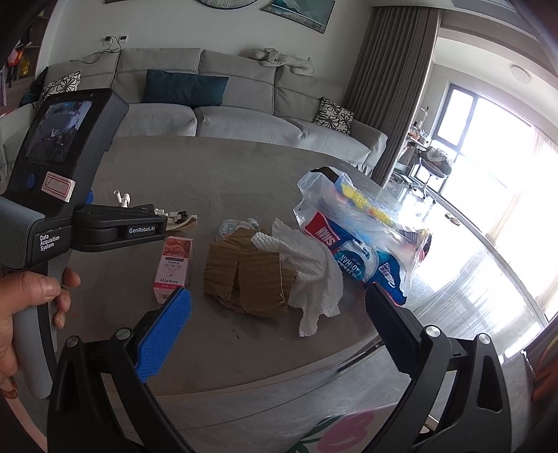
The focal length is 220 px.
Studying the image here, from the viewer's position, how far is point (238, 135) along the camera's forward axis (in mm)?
1242

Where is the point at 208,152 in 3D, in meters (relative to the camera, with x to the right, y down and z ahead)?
(-0.186, -0.201, 0.522)

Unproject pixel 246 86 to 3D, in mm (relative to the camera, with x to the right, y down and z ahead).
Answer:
(-281, -1253, 1568)

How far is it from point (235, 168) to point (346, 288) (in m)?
0.360

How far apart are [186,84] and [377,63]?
6.950ft

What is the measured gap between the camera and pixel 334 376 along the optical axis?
1.726 feet

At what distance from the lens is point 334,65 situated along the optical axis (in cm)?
195.2

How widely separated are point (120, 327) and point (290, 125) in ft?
5.019

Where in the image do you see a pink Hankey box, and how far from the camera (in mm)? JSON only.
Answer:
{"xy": [174, 268], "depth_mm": 185}

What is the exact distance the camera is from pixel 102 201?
0.856ft

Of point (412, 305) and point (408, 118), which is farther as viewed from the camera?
point (408, 118)

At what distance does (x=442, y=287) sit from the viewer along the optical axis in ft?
1.061

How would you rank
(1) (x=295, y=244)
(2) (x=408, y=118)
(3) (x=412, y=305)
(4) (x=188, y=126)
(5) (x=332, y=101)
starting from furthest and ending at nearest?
(5) (x=332, y=101) > (2) (x=408, y=118) > (4) (x=188, y=126) > (3) (x=412, y=305) > (1) (x=295, y=244)

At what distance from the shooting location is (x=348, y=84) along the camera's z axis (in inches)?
86.34

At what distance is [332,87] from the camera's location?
203.0 cm

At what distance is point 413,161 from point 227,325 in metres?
4.048

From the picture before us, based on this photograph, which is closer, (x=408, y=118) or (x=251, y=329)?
(x=251, y=329)

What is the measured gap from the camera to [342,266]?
281 mm
